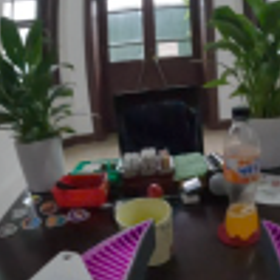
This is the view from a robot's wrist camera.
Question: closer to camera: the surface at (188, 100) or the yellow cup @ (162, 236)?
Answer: the yellow cup @ (162, 236)

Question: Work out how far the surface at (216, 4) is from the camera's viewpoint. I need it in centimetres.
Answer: 302 cm

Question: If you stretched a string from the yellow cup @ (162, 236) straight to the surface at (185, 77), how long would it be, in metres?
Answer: 3.60 m

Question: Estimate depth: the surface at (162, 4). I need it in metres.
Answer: 3.42 m

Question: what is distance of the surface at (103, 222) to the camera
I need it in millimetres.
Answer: 547 mm

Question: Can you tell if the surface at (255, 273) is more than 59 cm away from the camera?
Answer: nope

